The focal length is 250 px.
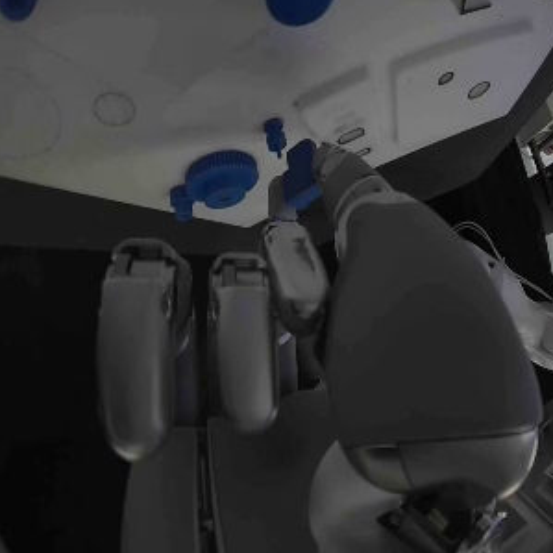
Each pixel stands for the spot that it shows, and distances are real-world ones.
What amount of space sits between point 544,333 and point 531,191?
1271mm

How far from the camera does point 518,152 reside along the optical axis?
0.934 m

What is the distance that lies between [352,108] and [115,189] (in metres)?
0.188

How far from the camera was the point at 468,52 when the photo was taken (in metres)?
0.099

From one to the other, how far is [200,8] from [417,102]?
6.49 inches

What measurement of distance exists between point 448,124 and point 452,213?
1.338 metres

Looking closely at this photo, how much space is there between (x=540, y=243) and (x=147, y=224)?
174.4 cm

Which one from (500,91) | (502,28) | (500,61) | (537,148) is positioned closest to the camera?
(502,28)

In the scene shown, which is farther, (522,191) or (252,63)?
(522,191)

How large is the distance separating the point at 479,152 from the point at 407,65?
0.335 meters

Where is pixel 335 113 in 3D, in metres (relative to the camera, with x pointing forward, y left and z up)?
(0.152, -0.038, 0.090)

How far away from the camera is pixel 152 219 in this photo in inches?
9.92

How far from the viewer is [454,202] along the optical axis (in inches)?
47.39

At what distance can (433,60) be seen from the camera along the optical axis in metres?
0.108

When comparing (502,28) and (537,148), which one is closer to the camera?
(502,28)

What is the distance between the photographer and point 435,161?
1.010ft

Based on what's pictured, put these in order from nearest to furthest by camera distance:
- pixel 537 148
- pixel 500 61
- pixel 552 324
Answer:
pixel 500 61 → pixel 552 324 → pixel 537 148

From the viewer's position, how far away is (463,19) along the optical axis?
8.2 cm

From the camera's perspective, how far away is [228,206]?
21.9 centimetres

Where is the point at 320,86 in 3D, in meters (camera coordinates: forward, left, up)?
(0.134, -0.024, 0.095)

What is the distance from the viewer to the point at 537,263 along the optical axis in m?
0.883

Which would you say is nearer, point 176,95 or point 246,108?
point 176,95

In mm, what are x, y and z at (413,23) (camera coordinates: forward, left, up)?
(91, -69, 111)
